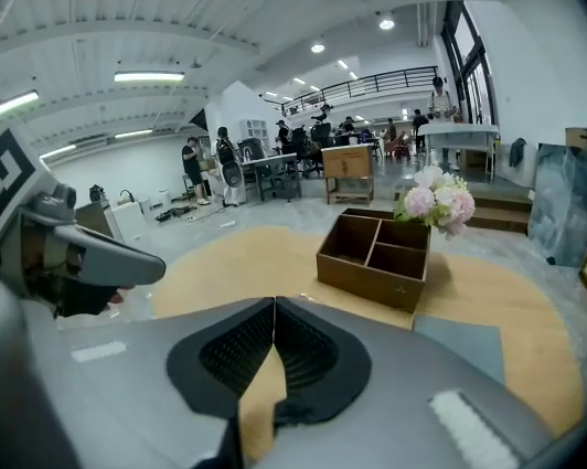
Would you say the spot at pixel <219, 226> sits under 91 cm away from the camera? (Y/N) N
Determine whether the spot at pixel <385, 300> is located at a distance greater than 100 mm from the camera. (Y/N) Y
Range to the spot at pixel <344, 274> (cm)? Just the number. 29.4
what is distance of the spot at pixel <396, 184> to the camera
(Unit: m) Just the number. 1.852
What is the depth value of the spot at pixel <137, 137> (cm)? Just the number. 331.7
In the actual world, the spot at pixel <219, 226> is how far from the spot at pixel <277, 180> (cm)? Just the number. 138.9
